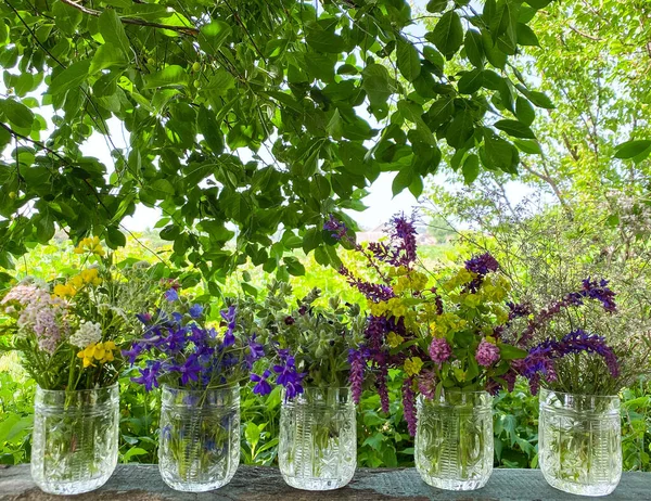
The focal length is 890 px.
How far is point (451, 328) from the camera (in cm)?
79.9
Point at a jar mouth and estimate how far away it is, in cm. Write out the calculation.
Pixel: (78, 390)
Endpoints: (39, 392), (118, 387)
Span in the image = sqrt((118 - 39)^2 + (392 - 387)^2) = 79 px
Real span: about 7.6 cm
Distance = focal length * real span / span in the image = 890 * 7.6 / 79 = 85.6 cm
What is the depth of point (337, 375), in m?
0.843
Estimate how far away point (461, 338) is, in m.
0.812
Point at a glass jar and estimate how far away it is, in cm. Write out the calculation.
Pixel: (579, 442)
Endpoints: (567, 394), (592, 495)
Span in the image = sqrt((592 - 567)^2 + (495 - 394)^2) = 104 px
Real span: about 9.8 cm
Distance = focal length * real span / span in the image = 890 * 9.8 / 104 = 83.9 cm
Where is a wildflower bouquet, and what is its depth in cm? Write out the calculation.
Pixel: (433, 320)
Endpoints: (333, 220), (494, 392)
Span in the image = sqrt((494 - 333)^2 + (392 - 220)^2) = 236 px
Real span: about 21.8 cm
Distance = focal length * real span / span in the image = 890 * 21.8 / 236 = 82.2 cm
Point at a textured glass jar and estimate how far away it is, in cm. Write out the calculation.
Pixel: (74, 439)
Endpoints: (59, 493), (88, 389)
Span in the image = sqrt((88 - 59)^2 + (493 - 389)^2) = 108 px
Real span: about 10.0 cm
Distance = focal length * real span / span in the image = 890 * 10.0 / 108 = 82.4 cm
